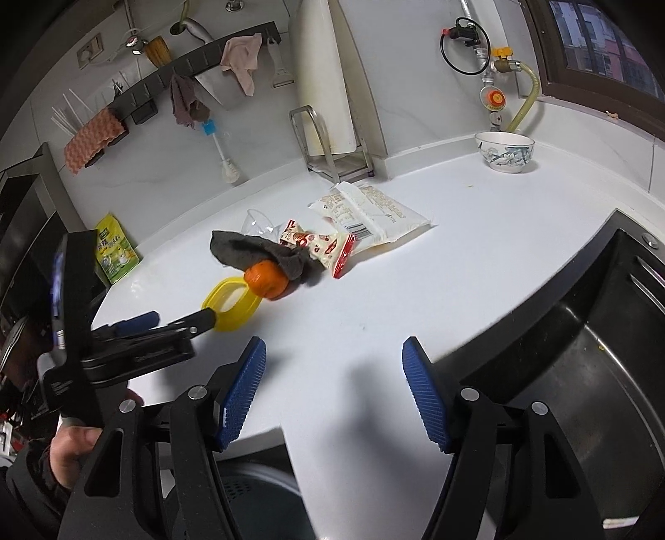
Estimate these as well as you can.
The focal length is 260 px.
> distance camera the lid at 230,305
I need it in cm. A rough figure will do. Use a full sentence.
The z-distance from the camera to the lid at 230,305 is 27cm.
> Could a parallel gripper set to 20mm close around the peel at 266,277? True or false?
False
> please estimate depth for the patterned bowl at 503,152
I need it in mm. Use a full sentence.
In camera coordinates, the patterned bowl at 503,152 has a depth of 310mm.
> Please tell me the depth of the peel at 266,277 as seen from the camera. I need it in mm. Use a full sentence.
From where the picture was taken, the peel at 266,277 is about 247mm away.
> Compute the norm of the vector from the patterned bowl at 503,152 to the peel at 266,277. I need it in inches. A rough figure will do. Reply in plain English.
Straight-line distance, the patterned bowl at 503,152 to the peel at 266,277: 16in.
